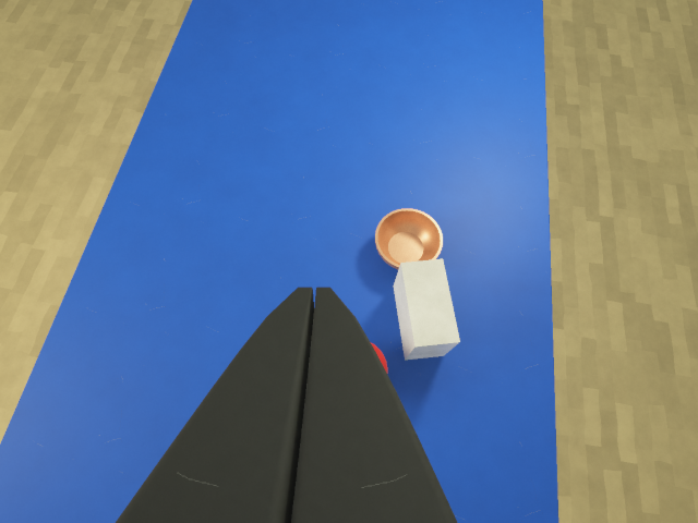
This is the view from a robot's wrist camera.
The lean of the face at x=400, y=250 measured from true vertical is 90°.
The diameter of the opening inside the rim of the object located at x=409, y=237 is 78 millimetres.
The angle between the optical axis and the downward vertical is 23°.
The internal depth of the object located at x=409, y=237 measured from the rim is 29 millimetres.
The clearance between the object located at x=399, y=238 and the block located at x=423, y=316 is 7 millimetres.
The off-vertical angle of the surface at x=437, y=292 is 90°.
